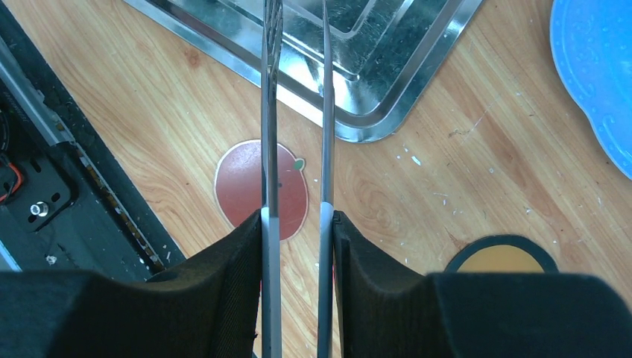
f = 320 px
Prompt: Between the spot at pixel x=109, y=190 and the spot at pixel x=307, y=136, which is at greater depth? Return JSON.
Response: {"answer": "spot at pixel x=109, y=190"}

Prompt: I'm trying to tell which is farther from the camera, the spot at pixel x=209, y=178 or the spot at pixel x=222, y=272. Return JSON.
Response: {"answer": "spot at pixel x=209, y=178"}

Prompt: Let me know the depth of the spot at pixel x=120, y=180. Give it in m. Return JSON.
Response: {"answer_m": 0.308}

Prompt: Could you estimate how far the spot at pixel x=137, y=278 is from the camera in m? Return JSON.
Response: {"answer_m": 0.299}

